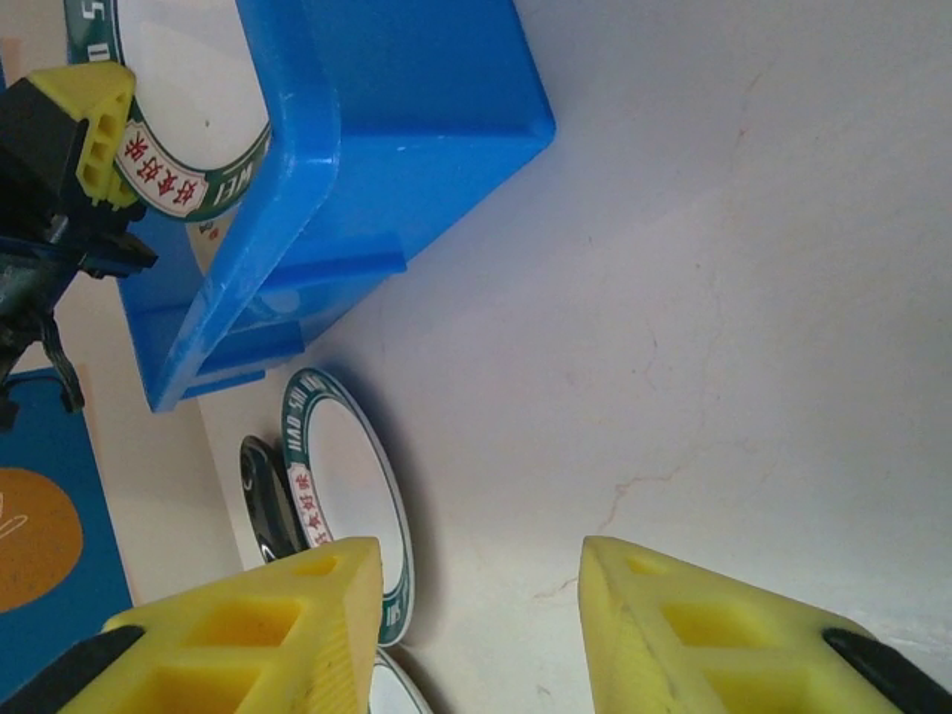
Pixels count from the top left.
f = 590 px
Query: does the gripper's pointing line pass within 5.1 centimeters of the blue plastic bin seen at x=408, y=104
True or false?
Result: false
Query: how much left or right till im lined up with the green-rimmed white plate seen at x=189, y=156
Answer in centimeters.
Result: left: 13.0
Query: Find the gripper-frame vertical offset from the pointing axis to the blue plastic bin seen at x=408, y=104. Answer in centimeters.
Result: up: 6.3
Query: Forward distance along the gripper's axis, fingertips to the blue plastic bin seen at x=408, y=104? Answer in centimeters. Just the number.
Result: 9.2
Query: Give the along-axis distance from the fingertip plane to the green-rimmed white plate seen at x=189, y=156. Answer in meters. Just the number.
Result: 0.202
